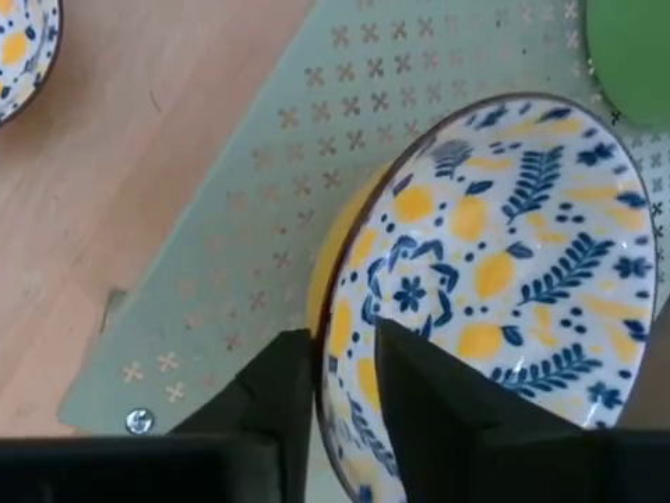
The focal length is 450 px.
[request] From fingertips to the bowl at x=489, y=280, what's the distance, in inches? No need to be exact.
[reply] The fingertips are 3 in from the bowl at x=489, y=280.
